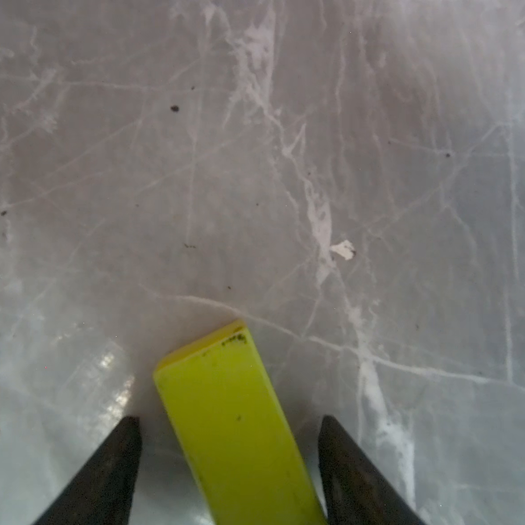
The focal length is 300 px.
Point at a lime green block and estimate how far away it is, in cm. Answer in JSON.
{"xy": [215, 389], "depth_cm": 8.5}
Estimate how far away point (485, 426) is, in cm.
10.2
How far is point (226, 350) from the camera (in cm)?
8.5
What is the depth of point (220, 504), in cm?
8.4
